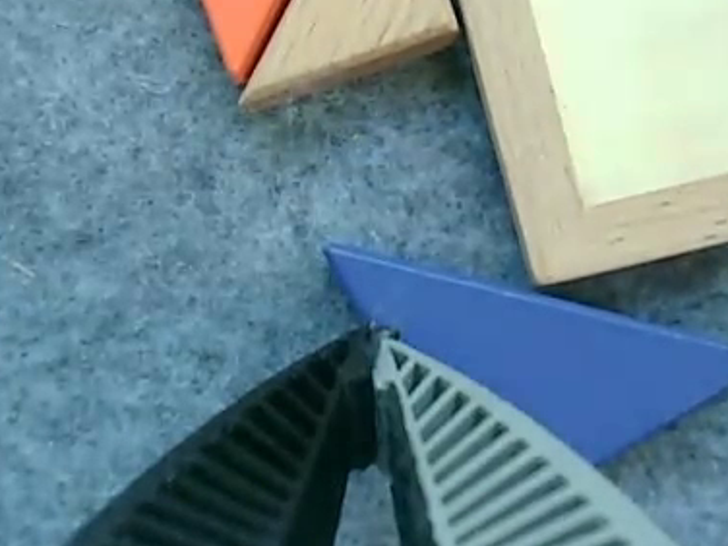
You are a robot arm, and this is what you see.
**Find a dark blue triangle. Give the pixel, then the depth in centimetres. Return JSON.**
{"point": [566, 361], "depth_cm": 12.0}

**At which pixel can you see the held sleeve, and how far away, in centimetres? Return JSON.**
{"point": null, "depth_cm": null}

